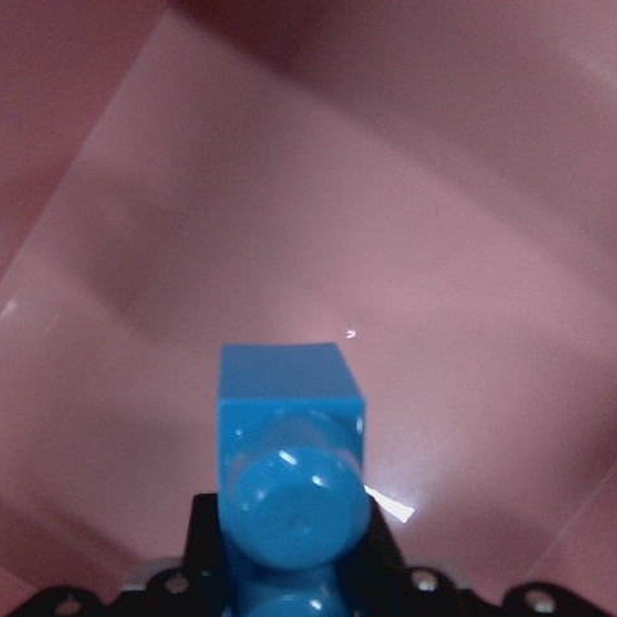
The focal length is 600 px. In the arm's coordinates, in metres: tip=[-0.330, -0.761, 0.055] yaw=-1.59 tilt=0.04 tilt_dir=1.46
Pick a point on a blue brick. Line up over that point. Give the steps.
Blue brick: at (288, 437)
Spot straight below the gripper: (290, 524)
Error right in the picture ≈ -0.001 m
Error up in the picture ≈ 0.033 m
Picture right, in the arm's axes = (cos(yaw), sin(yaw)) = (cos(-1.59), sin(-1.59)) = (-0.019, -1.000)
Picture up, in the arm's axes = (-sin(yaw), cos(yaw)) = (1.000, -0.019)
Move = error right × picture right + error up × picture up = -0.001 × (-0.019, -1.000) + 0.033 × (1.000, -0.019) = (0.033, 0.000) m
Goal = tip + move = (-0.330, -0.761) + (0.033, 0.000) = (-0.297, -0.761) m
Length of the move = √(0.033² + 0.000²) = 0.033 m
Lined up before the move (within 0.02 m)? 0.033 ≥ 0.02, so no
